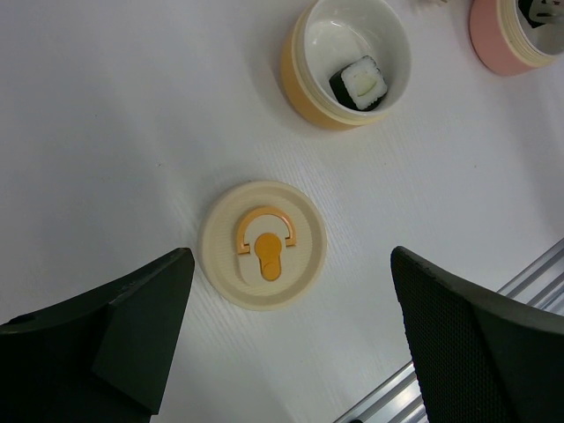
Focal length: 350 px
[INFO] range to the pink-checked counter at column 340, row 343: Not in view
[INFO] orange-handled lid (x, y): column 262, row 256
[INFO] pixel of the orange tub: column 304, row 75
